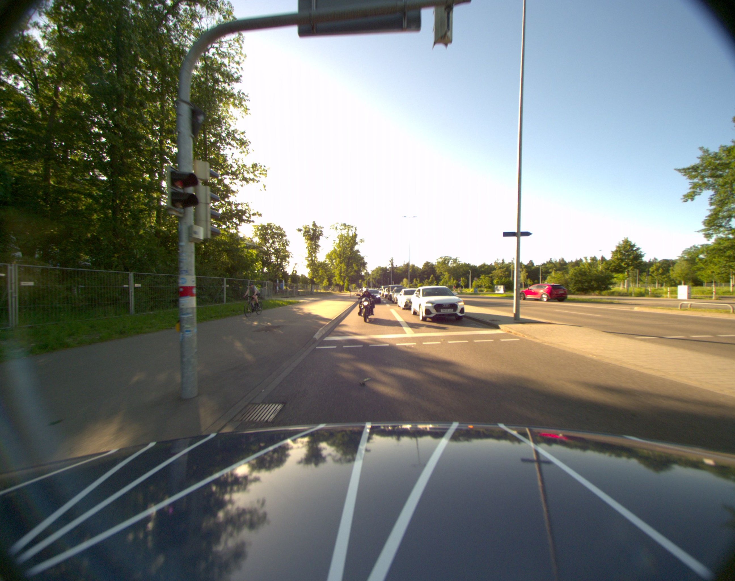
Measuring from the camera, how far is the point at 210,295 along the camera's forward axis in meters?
19.3

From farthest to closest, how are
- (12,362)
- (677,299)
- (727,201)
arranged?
(727,201) > (677,299) > (12,362)

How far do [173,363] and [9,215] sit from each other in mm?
10659

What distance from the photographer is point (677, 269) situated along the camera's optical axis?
2508 inches

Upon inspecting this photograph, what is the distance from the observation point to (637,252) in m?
28.6

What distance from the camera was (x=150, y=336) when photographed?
26.1 feet

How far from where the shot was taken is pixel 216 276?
62.9 ft

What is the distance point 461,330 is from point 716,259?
38.7m

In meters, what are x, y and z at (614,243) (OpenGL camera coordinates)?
(28.20, 5.73, -29.60)

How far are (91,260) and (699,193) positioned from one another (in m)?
49.1

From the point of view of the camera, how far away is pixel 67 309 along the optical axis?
938 centimetres

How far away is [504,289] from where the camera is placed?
49616mm

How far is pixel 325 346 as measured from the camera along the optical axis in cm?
774

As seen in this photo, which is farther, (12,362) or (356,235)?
(356,235)

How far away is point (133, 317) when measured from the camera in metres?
10.6

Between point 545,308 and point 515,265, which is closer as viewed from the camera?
point 515,265

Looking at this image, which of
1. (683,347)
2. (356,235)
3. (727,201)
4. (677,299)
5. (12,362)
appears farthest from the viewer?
(356,235)

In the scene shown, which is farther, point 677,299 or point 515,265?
point 677,299

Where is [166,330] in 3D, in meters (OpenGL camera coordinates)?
(-6.97, -1.29, -8.88)

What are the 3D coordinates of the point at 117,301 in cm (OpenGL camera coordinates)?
(-1084, -34, -1112)

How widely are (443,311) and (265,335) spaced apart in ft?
22.2

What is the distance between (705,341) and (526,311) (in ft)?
27.3

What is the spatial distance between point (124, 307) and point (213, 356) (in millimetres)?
9304
